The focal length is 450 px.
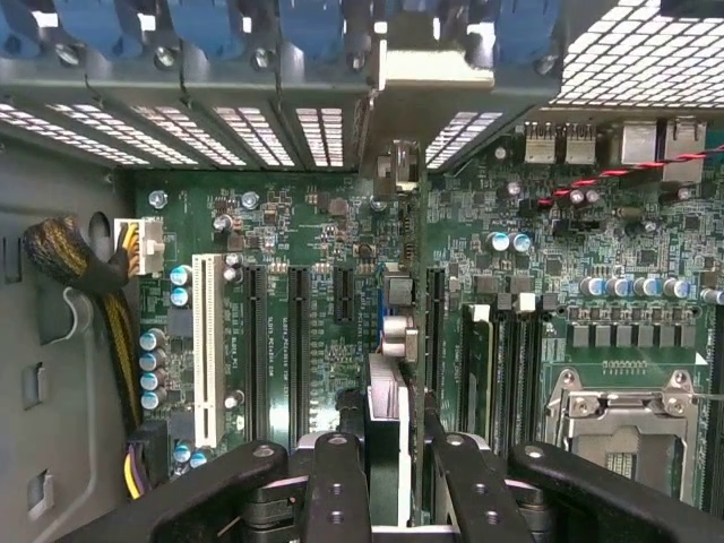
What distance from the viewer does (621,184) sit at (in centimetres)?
20.4

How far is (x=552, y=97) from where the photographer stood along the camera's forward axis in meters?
0.100

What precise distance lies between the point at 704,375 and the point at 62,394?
0.284m

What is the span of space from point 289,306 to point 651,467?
0.633ft

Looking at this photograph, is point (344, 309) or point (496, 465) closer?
point (496, 465)

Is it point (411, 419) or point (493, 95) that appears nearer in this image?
point (493, 95)

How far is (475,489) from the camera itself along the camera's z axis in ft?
0.282

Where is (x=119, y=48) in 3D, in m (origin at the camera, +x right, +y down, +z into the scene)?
(-0.049, -0.046, 0.088)

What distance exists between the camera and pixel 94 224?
18.1 centimetres

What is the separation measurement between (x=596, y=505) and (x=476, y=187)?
14.8 centimetres

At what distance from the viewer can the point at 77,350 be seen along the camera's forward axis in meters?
0.171

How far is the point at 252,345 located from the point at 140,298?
0.057 m

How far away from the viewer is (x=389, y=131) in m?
0.121

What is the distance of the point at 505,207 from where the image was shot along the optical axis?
207mm

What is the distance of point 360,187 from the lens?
0.205 metres

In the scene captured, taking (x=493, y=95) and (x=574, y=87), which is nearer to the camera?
(x=493, y=95)

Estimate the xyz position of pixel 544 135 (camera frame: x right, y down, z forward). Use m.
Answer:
(0.079, -0.061, 0.189)

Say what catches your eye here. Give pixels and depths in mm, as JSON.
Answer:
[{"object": "motherboard", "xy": [317, 226], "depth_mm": 205}, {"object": "CPU socket", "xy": [628, 419], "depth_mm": 210}, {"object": "gpu", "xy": [386, 425], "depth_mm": 119}]
